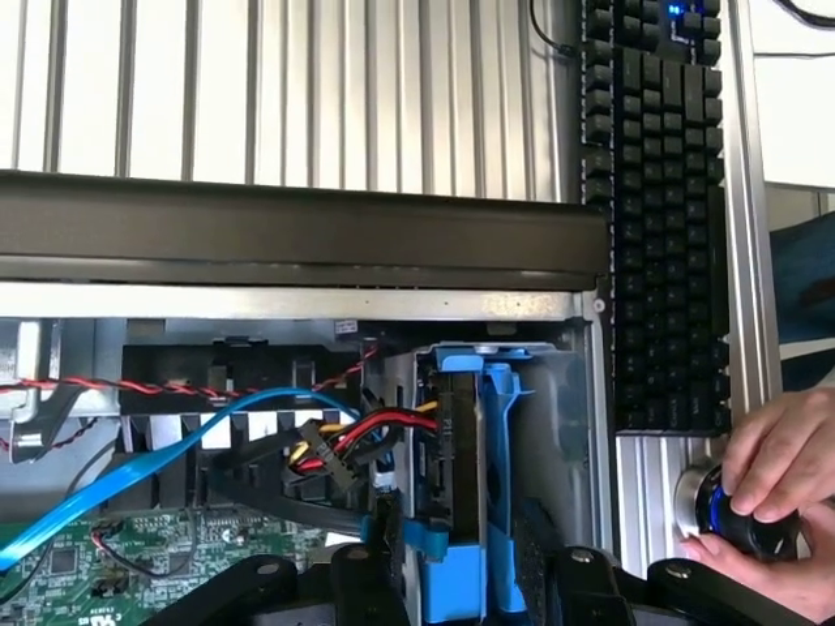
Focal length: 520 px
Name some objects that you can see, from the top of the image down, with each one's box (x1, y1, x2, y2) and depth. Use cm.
1. black mechanical keyboard: [581, 0, 731, 436]; 38.0 cm
2. blue flat cable: [0, 387, 359, 573]; 18.0 cm
3. green circuit board: [0, 509, 325, 626]; 27.8 cm
4. red and black wire: [90, 509, 200, 580]; 26.6 cm

